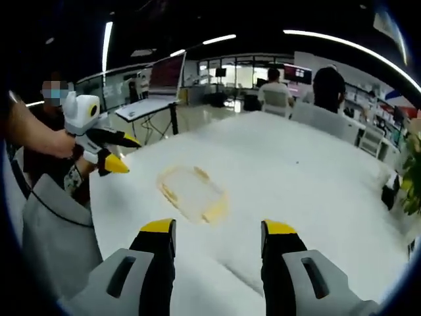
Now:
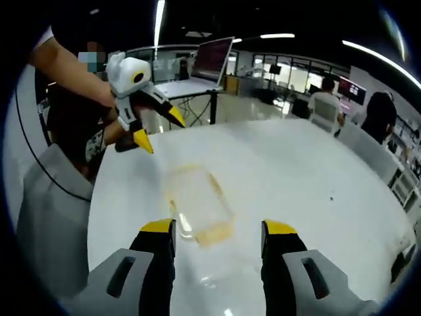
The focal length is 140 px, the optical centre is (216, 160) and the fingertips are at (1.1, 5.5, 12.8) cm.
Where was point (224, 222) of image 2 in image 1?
[219, 200]
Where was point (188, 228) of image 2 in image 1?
[192, 212]
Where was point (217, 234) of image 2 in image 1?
[217, 210]
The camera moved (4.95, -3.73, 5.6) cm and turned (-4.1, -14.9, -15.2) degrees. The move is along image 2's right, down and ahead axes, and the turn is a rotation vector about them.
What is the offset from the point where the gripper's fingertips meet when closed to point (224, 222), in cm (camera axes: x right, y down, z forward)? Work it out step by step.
Same point in image 1: (219, 200)
Lens distortion: too large to triangulate
Estimated depth ≈ 23.7 cm
Right of the camera ≈ 1.5 cm
Down from the camera ≈ 11.3 cm
Offset = (right, down, depth) − fingertips = (1.5, 11.3, 23.7) − (1.1, 5.5, 12.8) = (0.4, 5.8, 10.9) cm
Is that point where the fingertips would close? no
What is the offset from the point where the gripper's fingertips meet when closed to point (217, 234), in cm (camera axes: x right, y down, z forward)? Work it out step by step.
Same point in image 1: (217, 210)
Lens distortion: too large to triangulate
Estimated depth ≈ 21.2 cm
Right of the camera ≈ 0.2 cm
Down from the camera ≈ 12.6 cm
Offset = (right, down, depth) − fingertips = (0.2, 12.6, 21.2) − (1.1, 5.5, 12.8) = (-0.9, 7.1, 8.4) cm
Is that point where the fingertips would close? no
